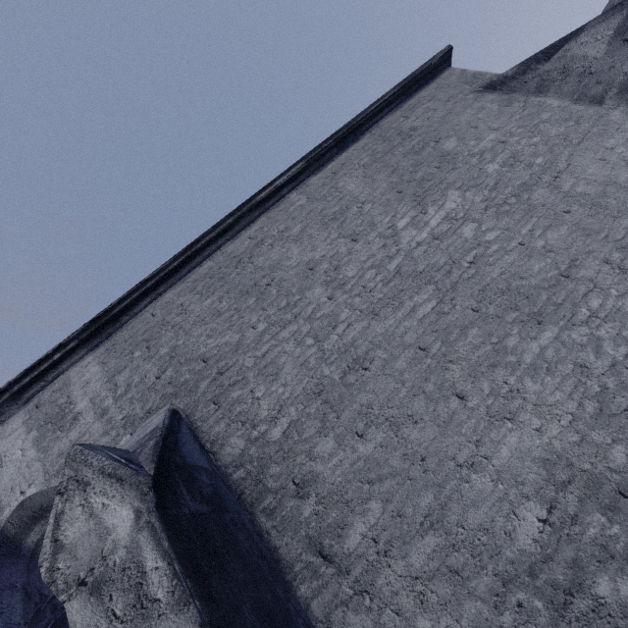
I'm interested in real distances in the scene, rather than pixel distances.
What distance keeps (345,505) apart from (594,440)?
1891mm

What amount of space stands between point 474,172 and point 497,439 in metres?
3.28

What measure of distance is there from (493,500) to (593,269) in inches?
92.6

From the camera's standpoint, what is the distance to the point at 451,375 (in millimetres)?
2766

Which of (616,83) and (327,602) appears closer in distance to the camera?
(327,602)

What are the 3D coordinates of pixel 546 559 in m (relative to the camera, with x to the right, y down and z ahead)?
(1.50, 1.58, 2.02)

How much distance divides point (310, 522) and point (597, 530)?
1.92m

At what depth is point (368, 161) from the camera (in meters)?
4.67

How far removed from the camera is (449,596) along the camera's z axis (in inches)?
80.2

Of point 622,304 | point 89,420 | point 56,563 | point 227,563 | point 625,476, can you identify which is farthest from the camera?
point 89,420

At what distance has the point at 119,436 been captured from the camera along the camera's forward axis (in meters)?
3.21

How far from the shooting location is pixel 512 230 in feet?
11.3

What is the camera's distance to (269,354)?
331 centimetres

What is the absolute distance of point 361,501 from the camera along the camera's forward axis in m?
2.42

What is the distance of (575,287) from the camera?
2.93 m

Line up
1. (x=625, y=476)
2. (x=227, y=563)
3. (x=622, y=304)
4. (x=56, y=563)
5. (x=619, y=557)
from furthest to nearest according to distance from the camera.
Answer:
(x=622, y=304) → (x=625, y=476) → (x=619, y=557) → (x=227, y=563) → (x=56, y=563)

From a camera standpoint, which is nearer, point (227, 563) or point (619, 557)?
point (227, 563)

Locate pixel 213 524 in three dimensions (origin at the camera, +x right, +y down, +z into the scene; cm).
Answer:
(-65, 135, 202)

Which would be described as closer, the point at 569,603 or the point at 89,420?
the point at 569,603

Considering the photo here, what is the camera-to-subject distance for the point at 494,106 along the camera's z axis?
15.3 ft

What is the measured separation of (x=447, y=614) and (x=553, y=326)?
235 centimetres

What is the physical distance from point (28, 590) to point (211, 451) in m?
2.10

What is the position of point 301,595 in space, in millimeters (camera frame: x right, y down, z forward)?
(-86, 1979, 2211)
